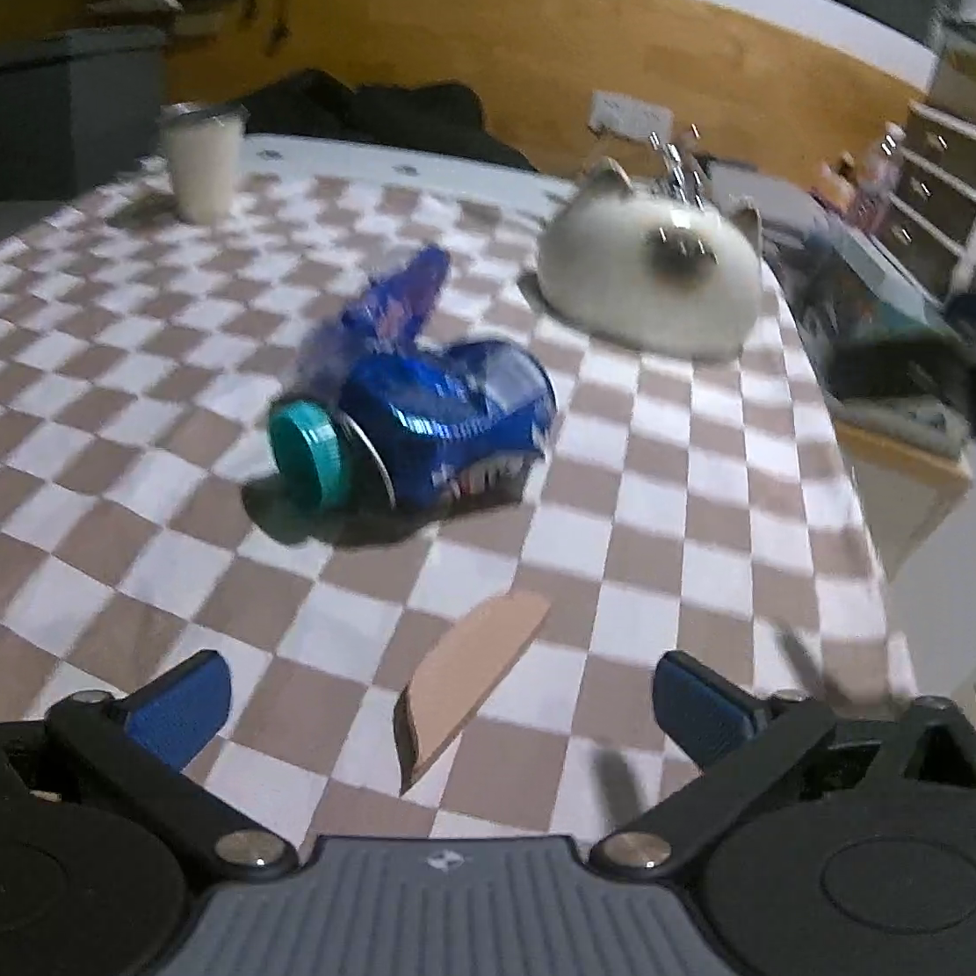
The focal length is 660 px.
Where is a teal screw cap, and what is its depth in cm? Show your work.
Position in the image: (305, 440)
Edges: (291, 401), (328, 510)
Size in pixels = √((328 − 291)² + (510 − 401)²) = 115 px
True size ≈ 5.0 cm
Depth = focal length × true size ÷ size in pixels = 660 × 5.0 ÷ 115 = 28.7 cm
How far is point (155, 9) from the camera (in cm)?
108.3
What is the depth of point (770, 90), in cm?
103.9
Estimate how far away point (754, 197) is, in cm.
97.8
